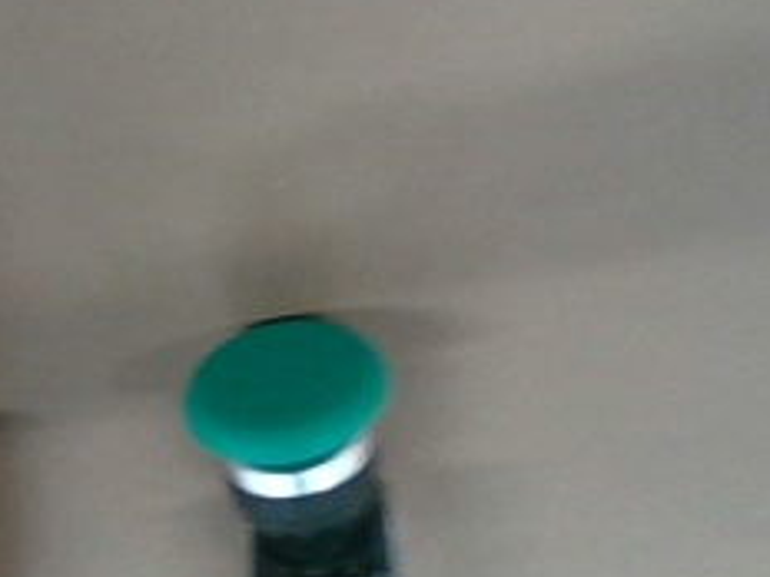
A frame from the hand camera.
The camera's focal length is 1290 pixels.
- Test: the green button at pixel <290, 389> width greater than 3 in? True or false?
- false
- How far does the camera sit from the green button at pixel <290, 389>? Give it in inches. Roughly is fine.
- about 9 in
